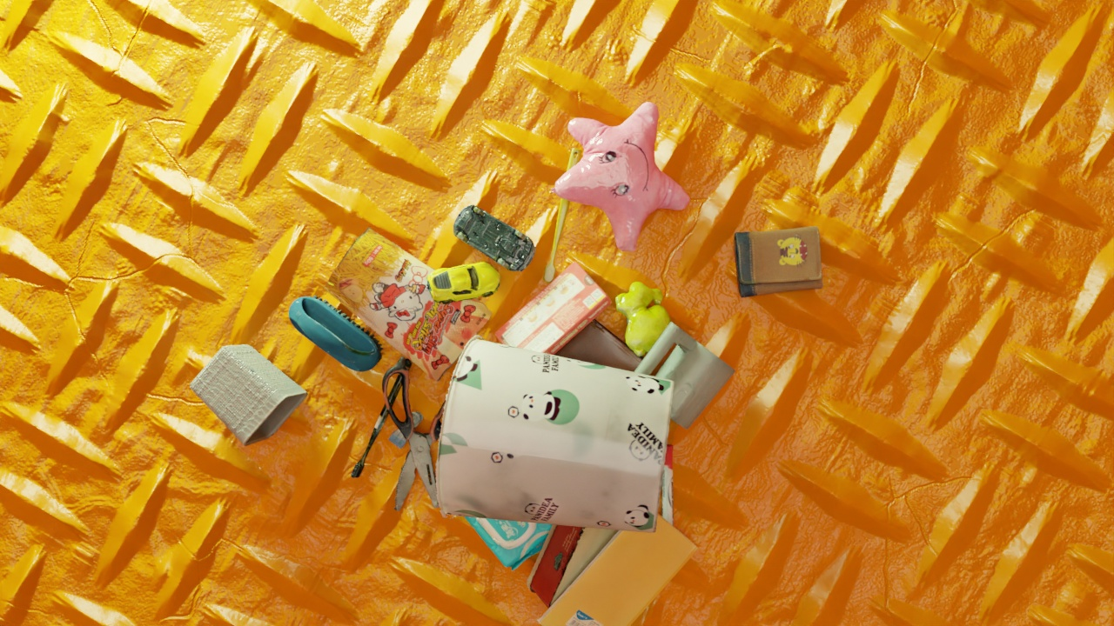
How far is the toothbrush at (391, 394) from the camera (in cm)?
112.4
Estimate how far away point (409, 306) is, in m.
1.068
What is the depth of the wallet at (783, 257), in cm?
109.1
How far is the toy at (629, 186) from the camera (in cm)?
107.3
